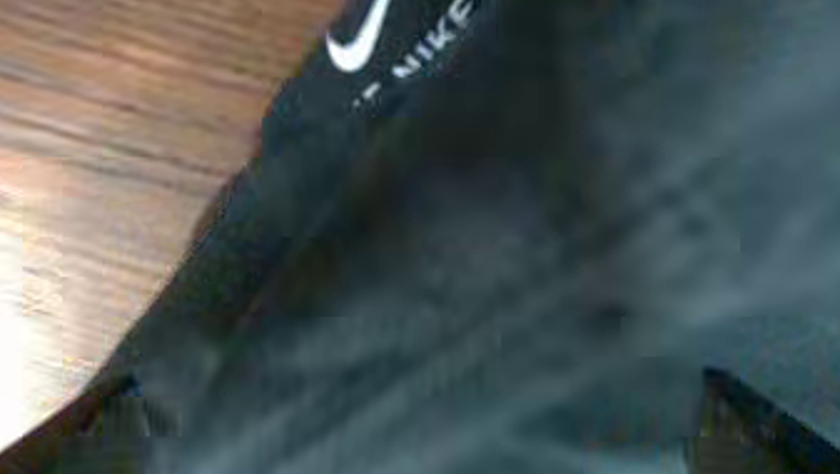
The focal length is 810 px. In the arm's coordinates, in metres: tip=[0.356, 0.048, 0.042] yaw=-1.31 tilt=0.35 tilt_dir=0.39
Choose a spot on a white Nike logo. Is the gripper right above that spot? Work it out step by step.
White Nike logo: at (352, 53)
Going straight down, the gripper lands at: (434, 279)
Error right in the picture ≈ -0.015 m
Error up in the picture ≈ 0.041 m
Picture right, in the arm's axes = (cos(yaw), sin(yaw)) = (cos(-1.31), sin(-1.31)) = (0.258, -0.966)
Picture up, in the arm's axes = (-sin(yaw), cos(yaw)) = (0.966, 0.258)
Move = error right * picture right + error up * picture up = -0.015 * (0.258, -0.966) + 0.041 * (0.966, 0.258) = (0.036, 0.025) m
Target = tip + move = (0.356, 0.048) + (0.036, 0.025) = (0.392, 0.073) m
Distance to move = sqrt(0.036^2 + 0.025^2) = 0.044 m
Lined up (within 0.02 m)? 0.044 >= 0.02, so no
